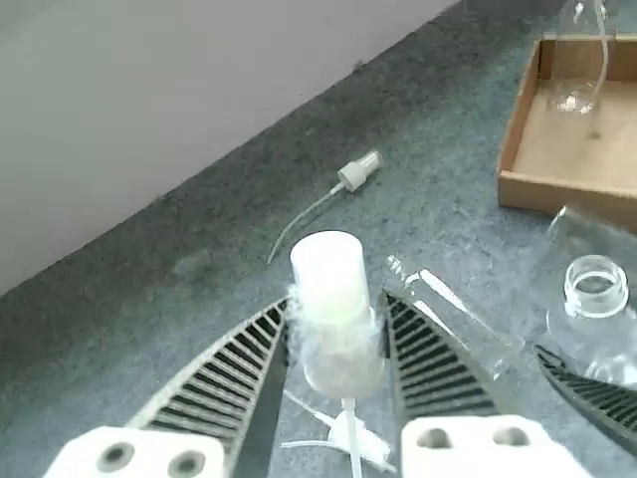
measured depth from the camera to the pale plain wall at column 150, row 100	42.6 cm
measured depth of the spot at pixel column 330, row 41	47.7 cm
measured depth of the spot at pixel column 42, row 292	47.9 cm
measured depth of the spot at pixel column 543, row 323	32.1 cm
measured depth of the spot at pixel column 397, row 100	47.1 cm
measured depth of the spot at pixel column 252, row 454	8.9 cm
